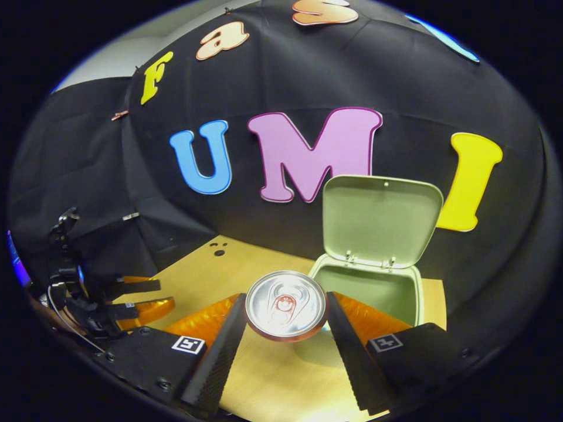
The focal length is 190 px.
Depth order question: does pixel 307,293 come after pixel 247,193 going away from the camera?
Nope
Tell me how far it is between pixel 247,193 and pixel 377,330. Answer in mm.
Just about 633 mm.
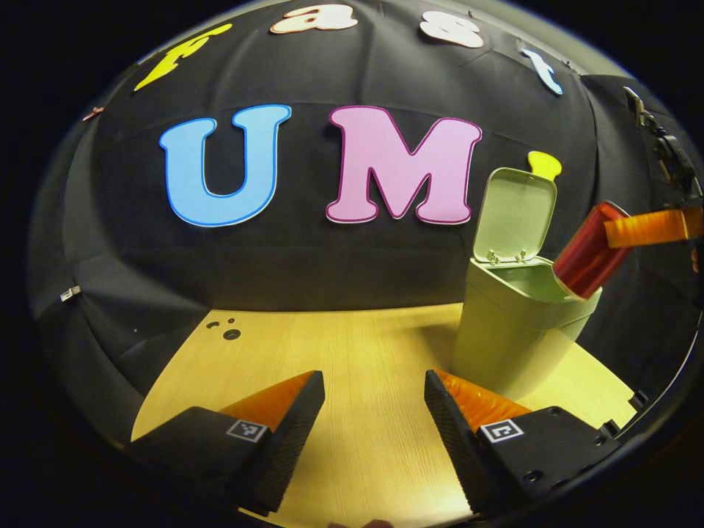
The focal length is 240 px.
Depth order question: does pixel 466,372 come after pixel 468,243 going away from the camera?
Nope
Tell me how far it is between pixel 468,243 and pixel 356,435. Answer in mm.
Just about 557 mm.
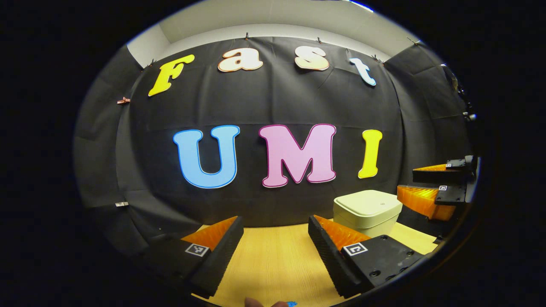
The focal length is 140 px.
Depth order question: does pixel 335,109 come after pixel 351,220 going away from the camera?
Yep
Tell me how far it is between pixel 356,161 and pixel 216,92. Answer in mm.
Just about 793 mm.
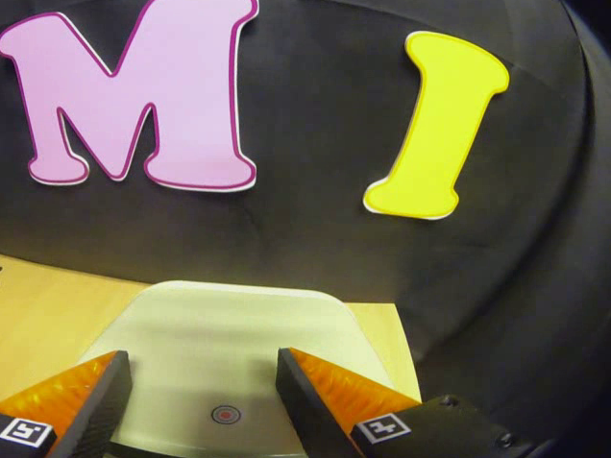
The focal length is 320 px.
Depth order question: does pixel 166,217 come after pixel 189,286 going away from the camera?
Yep
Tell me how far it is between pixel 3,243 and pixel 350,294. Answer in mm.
Just about 844 mm.
